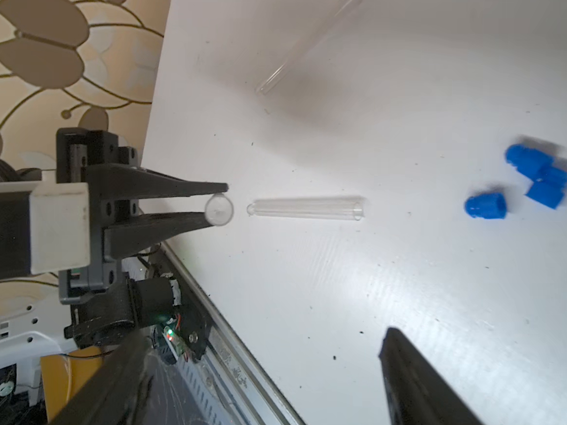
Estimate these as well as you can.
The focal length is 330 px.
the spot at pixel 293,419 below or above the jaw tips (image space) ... Below.
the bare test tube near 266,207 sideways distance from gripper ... 9 millimeters right.
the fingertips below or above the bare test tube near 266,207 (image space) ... Below.
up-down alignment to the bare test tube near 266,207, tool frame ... 119 millimeters down.
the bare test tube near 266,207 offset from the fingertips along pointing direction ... 249 millimeters.
